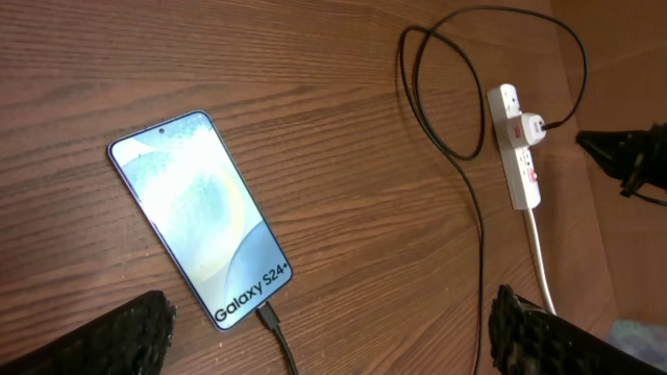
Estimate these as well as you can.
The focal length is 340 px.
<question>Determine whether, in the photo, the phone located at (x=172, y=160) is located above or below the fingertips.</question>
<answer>Above.</answer>
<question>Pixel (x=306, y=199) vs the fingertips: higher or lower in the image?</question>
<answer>Higher.</answer>
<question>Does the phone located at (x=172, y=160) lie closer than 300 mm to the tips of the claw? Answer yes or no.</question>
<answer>Yes.</answer>
